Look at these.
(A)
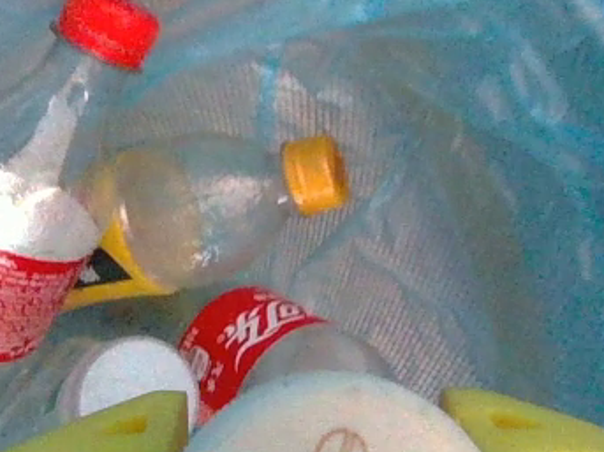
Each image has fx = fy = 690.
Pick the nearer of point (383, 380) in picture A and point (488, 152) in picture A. point (383, 380) in picture A
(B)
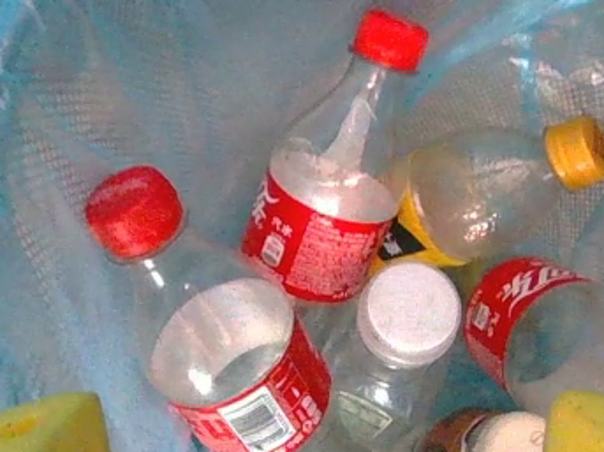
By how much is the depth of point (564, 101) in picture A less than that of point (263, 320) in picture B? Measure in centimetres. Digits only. 6.0
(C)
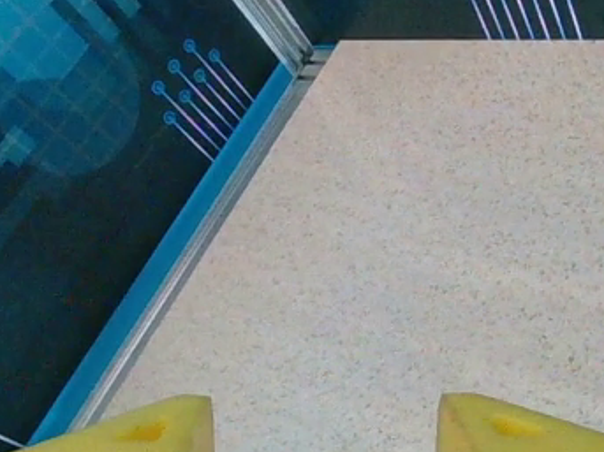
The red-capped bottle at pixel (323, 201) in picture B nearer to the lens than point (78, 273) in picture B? no
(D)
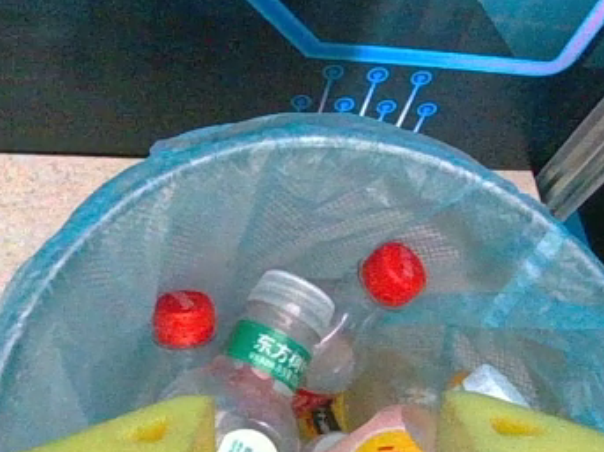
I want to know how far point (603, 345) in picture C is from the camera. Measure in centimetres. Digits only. 54.0
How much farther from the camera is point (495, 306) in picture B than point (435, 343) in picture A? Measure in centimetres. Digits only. 4.5
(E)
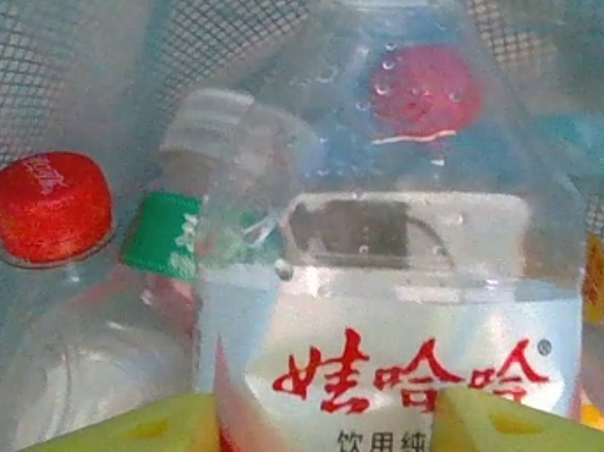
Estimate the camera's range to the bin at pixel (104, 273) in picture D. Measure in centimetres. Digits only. 28.0
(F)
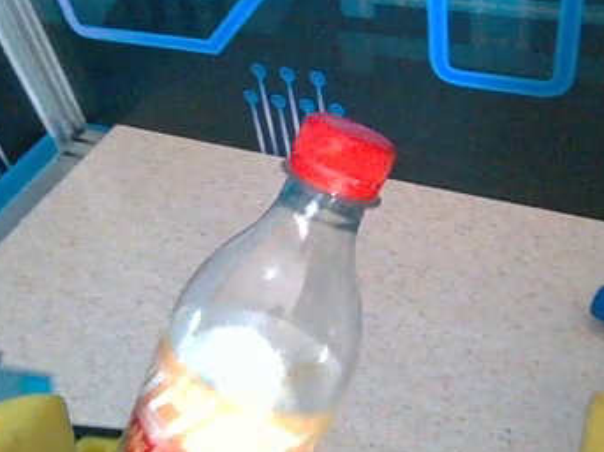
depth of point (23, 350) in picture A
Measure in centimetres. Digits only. 24.6
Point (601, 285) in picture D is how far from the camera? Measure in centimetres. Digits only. 29.3
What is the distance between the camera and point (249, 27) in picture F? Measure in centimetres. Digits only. 72.3
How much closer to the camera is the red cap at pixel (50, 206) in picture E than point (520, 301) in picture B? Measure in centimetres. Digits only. 12.0
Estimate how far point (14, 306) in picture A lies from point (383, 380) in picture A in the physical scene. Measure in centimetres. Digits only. 19.2
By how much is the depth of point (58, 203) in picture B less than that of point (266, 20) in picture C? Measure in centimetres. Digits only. 77.3
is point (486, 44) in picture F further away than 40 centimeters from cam yes
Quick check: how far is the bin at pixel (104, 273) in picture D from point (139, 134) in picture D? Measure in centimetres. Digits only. 32.5
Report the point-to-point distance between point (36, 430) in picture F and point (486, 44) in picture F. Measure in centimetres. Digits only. 59.6
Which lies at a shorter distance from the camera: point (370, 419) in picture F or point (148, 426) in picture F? point (148, 426) in picture F
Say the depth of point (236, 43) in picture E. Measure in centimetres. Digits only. 17.4
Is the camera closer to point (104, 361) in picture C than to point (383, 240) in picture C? no
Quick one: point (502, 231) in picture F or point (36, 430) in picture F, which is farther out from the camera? point (502, 231) in picture F
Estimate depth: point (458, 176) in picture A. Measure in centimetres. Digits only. 23.6
